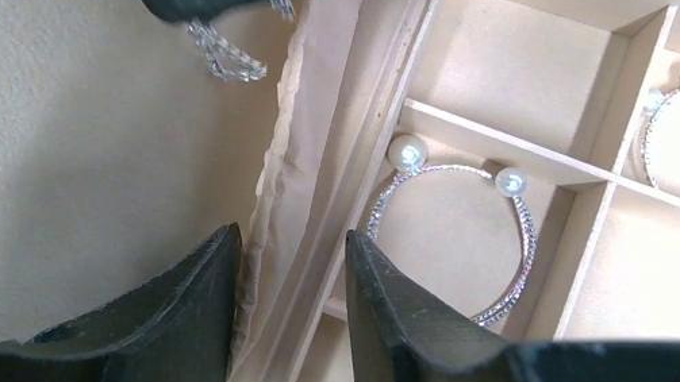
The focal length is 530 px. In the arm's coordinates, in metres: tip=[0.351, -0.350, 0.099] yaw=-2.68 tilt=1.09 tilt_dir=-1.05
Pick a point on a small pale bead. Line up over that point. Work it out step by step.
Small pale bead: pixel (406, 154)
Where the gripper would land: (292, 241)
Error right in the picture ≈ 0.036 m
Error up in the picture ≈ 0.041 m
Picture right, in the arm's axes = (cos(yaw), sin(yaw)) = (cos(-2.68), sin(-2.68)) = (-0.895, -0.445)
Picture up, in the arm's axes = (-sin(yaw), cos(yaw)) = (0.445, -0.895)
Move = error right · picture right + error up · picture up = 0.036 · (-0.895, -0.445) + 0.041 · (0.445, -0.895) = (-0.014, -0.053) m
Goal = tip + move = (0.351, -0.350) + (-0.014, -0.053) = (0.337, -0.403) m
Length of the move = √((-0.014)² + (-0.053)²) = 0.055 m
Lined up before moving (within 0.02 m)? 0.055 ≥ 0.02, so no
